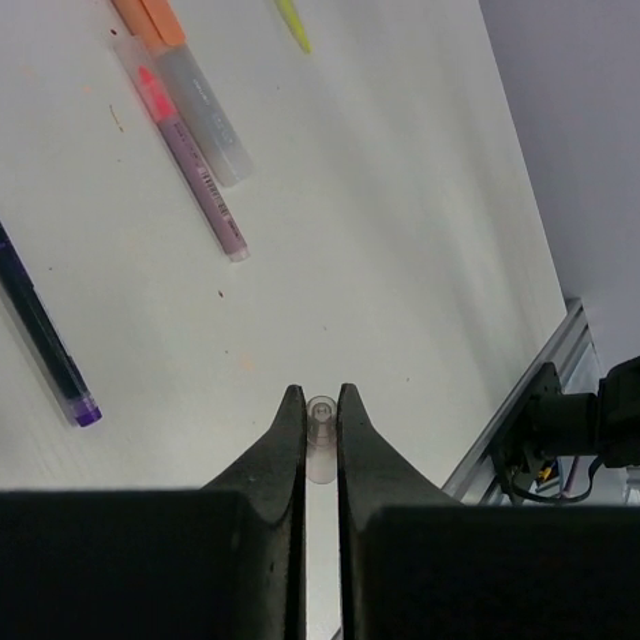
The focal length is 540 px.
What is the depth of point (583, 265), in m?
0.76
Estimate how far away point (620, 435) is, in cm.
47.8
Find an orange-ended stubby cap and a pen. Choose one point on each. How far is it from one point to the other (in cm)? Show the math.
Orange-ended stubby cap: pixel (161, 33), depth ~ 26.1 cm
Pen: pixel (134, 55), depth ~ 25.9 cm
Offset in the image plane ~ 1.7 cm
Depth offset = 26.1 - 25.9 = 0.2 cm
Straight-line distance = sqrt(offset in the image plane**2 + depth offset**2) = sqrt(1.7**2 + 0.2**2) = 1.7 cm
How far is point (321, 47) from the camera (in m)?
0.39
